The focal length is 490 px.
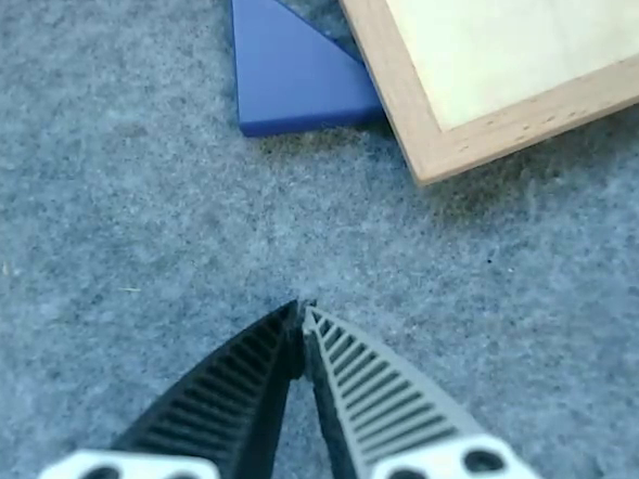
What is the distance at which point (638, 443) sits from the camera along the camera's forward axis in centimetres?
11.6

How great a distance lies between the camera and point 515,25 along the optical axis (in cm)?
12.2

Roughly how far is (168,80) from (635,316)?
0.142 metres

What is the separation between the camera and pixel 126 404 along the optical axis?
144mm

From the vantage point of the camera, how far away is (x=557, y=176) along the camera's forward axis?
0.406 feet

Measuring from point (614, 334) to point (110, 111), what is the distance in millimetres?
153

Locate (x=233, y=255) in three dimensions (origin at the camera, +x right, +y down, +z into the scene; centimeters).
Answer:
(-2.4, 0.4, 14.0)

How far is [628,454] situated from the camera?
0.382 feet

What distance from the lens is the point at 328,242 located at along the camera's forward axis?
13.5cm

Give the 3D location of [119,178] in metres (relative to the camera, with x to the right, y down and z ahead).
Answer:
(-0.060, -0.018, 0.149)

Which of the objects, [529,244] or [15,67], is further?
[15,67]

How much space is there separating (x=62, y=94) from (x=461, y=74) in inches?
4.72

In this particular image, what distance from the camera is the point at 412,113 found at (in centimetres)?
12.1

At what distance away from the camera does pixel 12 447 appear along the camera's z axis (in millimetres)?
151

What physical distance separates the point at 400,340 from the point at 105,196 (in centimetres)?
9.7

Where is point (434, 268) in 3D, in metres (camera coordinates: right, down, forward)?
(0.030, 0.008, 0.128)

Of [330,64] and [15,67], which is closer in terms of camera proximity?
[330,64]

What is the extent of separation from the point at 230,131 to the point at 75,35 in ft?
0.201

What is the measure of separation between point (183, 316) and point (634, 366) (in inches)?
4.66

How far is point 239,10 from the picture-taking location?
134 mm

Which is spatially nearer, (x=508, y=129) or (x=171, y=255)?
(x=508, y=129)
